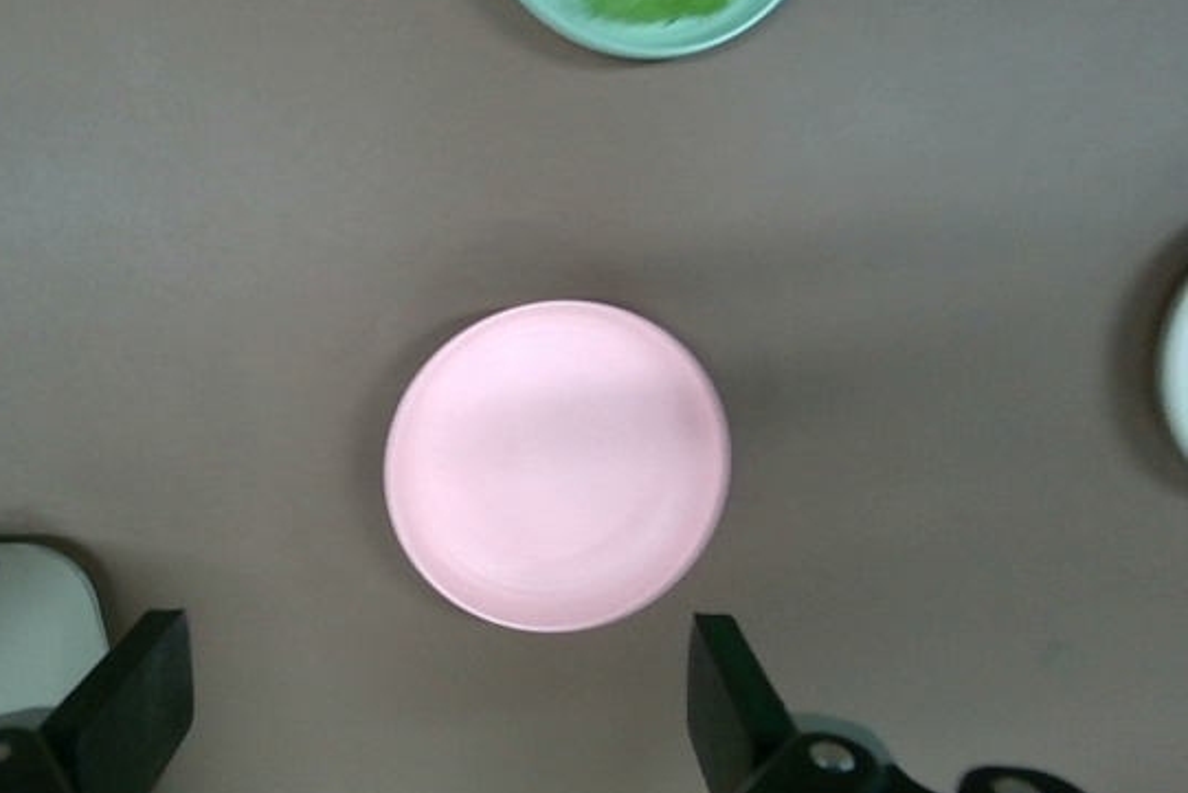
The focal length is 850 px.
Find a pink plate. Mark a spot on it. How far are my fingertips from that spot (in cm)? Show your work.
Where the fingertips would meet: at (438, 665), depth ≈ 16.4 cm
Pink plate: at (556, 475), depth ≈ 51.5 cm
Ahead = object depth - fingertip depth = 51.5 - 16.4 = 35.1 cm
Right of the fingertips ≈ 4.9 cm
Down from the fingertips ≈ 1.7 cm
Straight-line distance = √(ahead² + right² + down²) = √(35.1² + 4.9² + 1.7²) = 35.5 cm
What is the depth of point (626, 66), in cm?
49.0
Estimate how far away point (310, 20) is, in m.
0.471
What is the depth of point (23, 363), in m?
0.481
